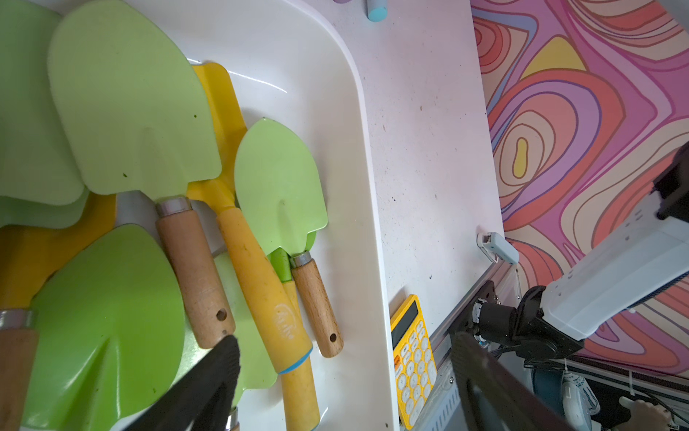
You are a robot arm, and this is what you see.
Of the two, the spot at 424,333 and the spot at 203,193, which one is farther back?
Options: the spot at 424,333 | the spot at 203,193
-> the spot at 424,333
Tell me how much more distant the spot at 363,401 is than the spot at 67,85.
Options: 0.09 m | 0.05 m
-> 0.09 m
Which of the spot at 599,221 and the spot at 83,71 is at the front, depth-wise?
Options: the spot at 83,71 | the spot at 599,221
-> the spot at 83,71
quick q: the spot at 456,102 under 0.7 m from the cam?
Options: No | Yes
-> Yes
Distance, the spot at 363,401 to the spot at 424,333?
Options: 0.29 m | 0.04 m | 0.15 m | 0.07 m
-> 0.15 m
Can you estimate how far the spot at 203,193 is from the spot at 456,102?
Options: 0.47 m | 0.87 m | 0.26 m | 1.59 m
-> 0.47 m
